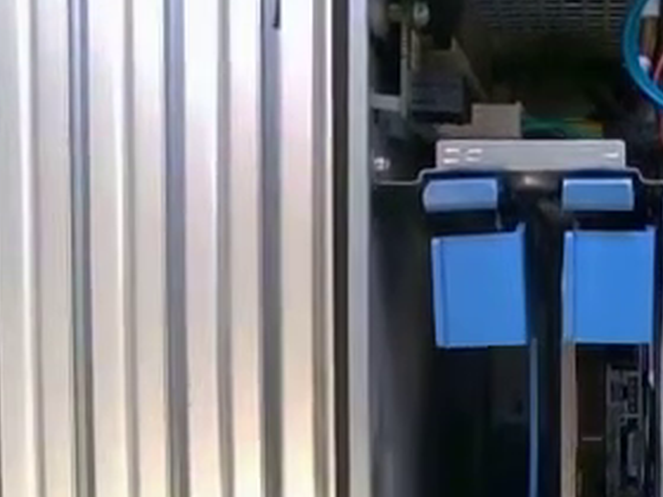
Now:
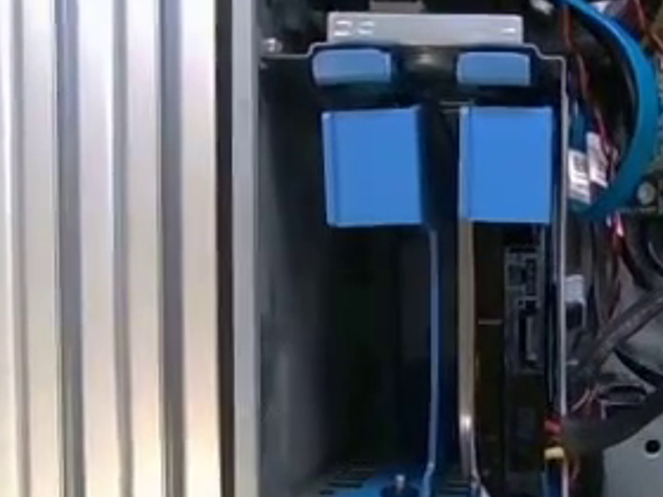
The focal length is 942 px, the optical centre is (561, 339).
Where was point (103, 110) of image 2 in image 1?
[207, 185]
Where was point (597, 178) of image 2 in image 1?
out of view
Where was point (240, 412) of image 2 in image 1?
out of view
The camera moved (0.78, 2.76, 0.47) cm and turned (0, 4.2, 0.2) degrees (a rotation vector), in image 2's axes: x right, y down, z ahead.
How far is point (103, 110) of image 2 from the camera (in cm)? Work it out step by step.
In image 1: (207, 185)
Lens distortion: small
With the camera's turn undone = (207, 185) rotated by (0, -4.2, -0.2) degrees = (125, 182)
Disparity in y = 182 - 110 = 72 px
Pixels from centre = 182 - 339 = -157 px
Depth = (focal length × move down - pixels from centre × move ahead) / disparity = (942 × 2.76 - (-157) × 0.47) / 72 = (2599.92 - (-73.79)) / 72 = 2673.71 / 72 = 37.1 cm
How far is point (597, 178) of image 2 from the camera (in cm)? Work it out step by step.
In image 1: out of view, so can't triangulate
Depth ≈ 29.7 cm
